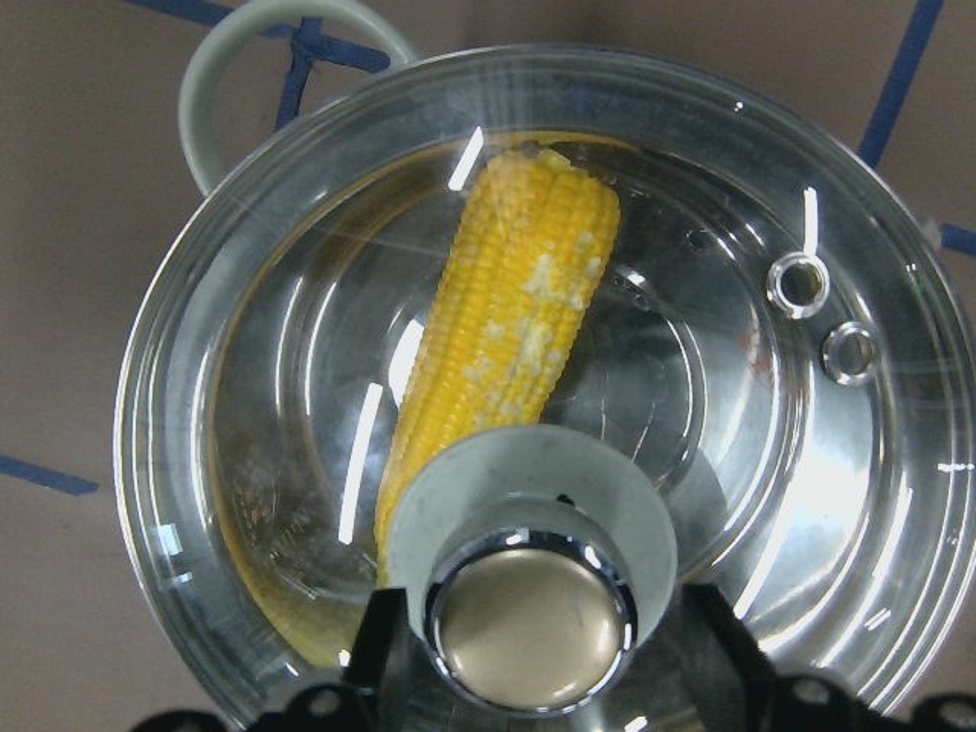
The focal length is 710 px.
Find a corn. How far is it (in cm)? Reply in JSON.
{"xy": [529, 252], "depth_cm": 22.0}
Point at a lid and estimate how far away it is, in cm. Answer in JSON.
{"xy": [770, 354], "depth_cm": 26.4}
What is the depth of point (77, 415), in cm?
35.1
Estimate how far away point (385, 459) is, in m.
0.292
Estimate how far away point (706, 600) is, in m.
0.143
